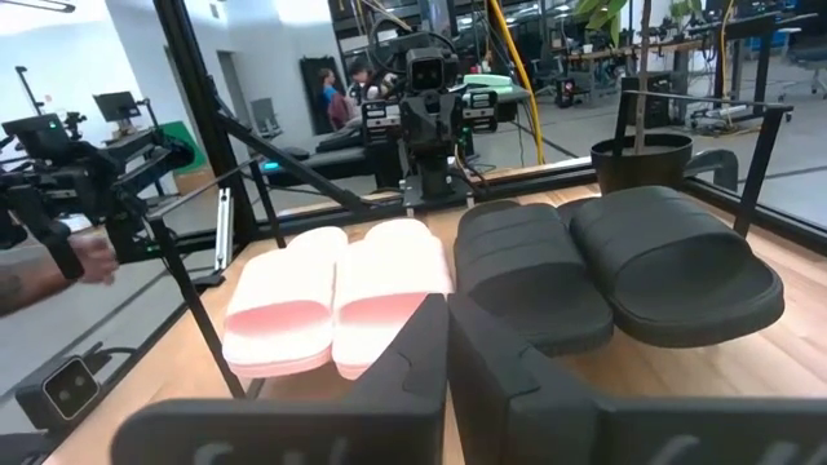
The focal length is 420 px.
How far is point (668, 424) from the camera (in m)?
0.04
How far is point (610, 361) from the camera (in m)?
0.33
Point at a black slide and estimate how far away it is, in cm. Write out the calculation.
Location: (693, 292)
Edge pixels: (606, 299), (737, 234)
Size in the image = √((737 − 606)² + (299 − 234)²) = 146 px
True size ≈ 9.4 cm
Distance = focal length × true size ÷ size in the image = 420 × 9.4 ÷ 146 = 27.0 cm
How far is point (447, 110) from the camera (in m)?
0.55
